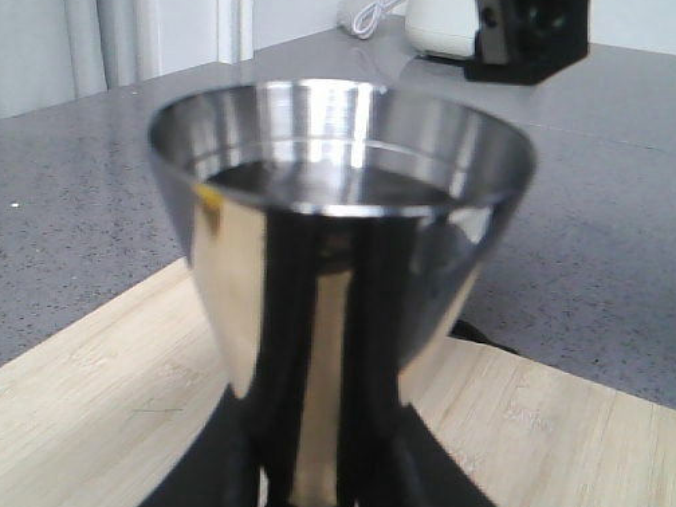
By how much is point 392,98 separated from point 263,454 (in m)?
0.053

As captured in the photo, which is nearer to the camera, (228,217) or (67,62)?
(228,217)

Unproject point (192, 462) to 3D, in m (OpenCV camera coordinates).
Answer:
(-0.017, 0.024, 0.078)

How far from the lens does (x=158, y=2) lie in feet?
2.471

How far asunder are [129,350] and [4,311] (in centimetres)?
9.4

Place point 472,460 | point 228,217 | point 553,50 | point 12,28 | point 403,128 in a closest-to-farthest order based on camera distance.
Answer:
point 228,217, point 403,128, point 553,50, point 472,460, point 12,28

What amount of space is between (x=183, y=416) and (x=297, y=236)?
230 mm

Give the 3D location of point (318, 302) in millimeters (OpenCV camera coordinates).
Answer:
(-2, 5, 67)

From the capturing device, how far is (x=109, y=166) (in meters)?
0.535

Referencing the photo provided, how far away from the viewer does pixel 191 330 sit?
0.323 meters

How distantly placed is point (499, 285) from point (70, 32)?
0.504 metres

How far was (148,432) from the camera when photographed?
26.4 cm

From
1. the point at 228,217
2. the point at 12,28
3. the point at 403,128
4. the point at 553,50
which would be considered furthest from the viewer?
the point at 12,28

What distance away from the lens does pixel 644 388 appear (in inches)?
13.45

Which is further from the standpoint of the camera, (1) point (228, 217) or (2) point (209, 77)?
(2) point (209, 77)

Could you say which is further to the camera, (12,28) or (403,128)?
(12,28)

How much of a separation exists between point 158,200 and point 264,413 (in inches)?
16.91

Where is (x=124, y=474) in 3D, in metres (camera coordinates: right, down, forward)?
(-0.079, 0.082, 0.245)

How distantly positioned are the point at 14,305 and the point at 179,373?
12.5 centimetres

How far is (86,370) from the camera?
0.292m

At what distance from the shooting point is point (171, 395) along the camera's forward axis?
283 mm

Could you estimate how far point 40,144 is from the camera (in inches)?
22.25

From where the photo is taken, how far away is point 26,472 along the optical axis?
0.793ft
